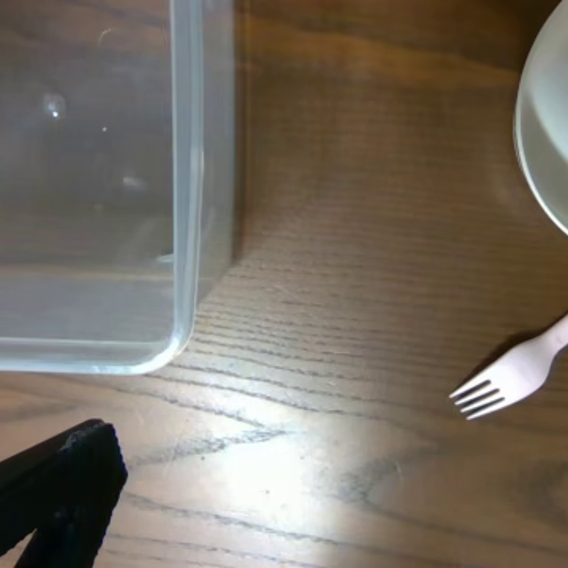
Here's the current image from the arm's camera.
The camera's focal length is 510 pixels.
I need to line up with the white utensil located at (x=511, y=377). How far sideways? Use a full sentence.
The lateral move that lines the hand up with the white utensil located at (x=511, y=377) is 3.0 inches right.

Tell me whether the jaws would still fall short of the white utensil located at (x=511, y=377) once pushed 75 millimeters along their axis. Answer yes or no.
Yes.

